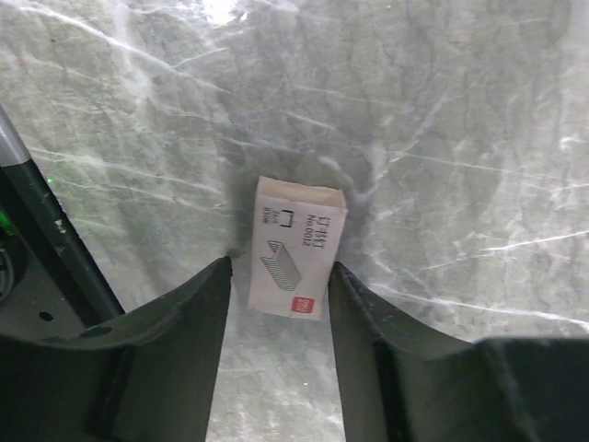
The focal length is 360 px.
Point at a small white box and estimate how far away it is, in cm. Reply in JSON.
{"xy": [299, 218], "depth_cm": 12.3}
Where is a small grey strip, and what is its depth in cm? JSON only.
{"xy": [15, 154], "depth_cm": 12.9}
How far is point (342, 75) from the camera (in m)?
0.110
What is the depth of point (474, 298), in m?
0.161
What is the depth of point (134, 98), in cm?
11.7
